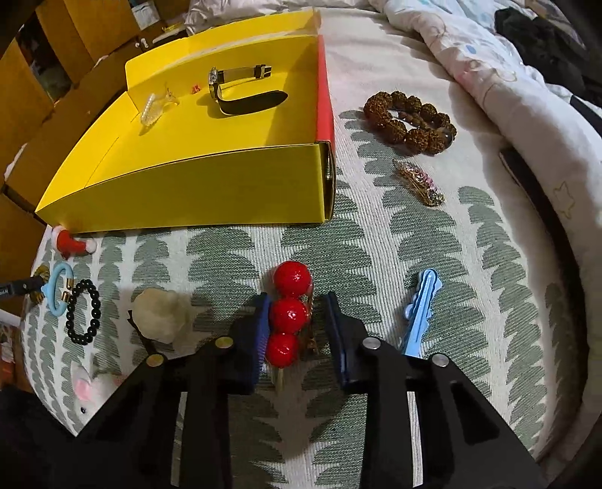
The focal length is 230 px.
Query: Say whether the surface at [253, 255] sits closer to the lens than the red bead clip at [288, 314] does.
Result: no
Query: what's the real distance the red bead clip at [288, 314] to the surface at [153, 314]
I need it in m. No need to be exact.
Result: 0.07
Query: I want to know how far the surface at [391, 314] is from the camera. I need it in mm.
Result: 114
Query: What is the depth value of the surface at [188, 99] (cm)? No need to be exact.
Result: 26
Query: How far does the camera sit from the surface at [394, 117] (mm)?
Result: 187
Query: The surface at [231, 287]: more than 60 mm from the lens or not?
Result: yes
